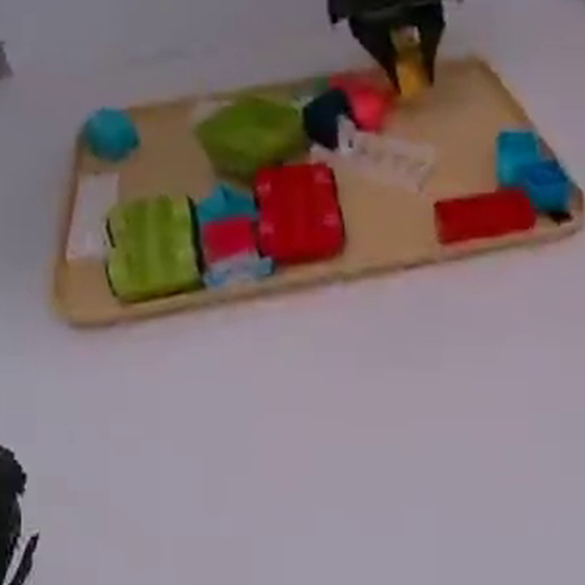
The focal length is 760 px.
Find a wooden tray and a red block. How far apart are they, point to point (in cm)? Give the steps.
Wooden tray: at (466, 110), depth ≈ 66.5 cm
Red block: at (501, 212), depth ≈ 52.5 cm
Gap in the image plane ≈ 8.9 cm
Depth gap = 66.5 - 52.5 = 14.0 cm
Total distance = √(gap in the image plane² + depth gap²) = √(8.9² + 14.0²) = 16.6 cm
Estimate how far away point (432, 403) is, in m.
0.428
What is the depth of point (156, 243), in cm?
51.0
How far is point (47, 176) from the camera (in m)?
0.630
